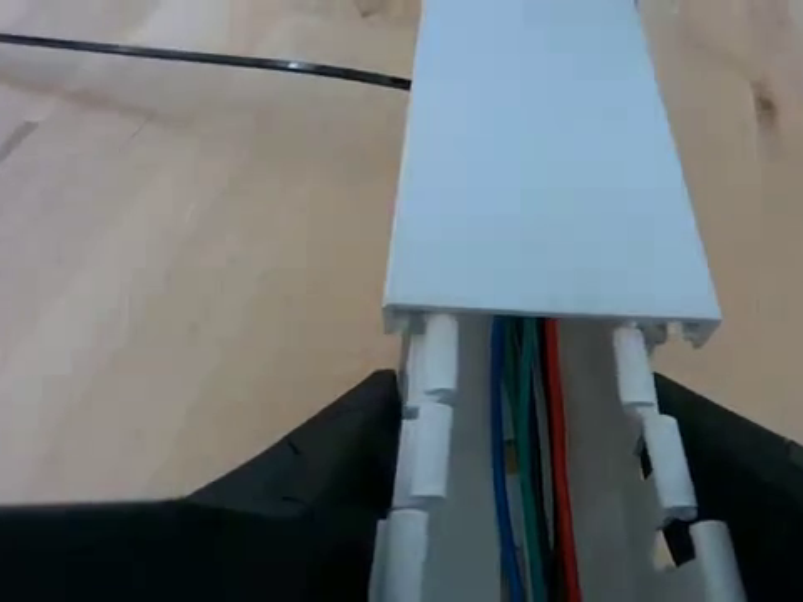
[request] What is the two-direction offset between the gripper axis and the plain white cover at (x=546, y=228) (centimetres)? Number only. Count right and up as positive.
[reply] (+0.3, +3.5)
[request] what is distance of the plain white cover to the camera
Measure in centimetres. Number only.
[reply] 9.7
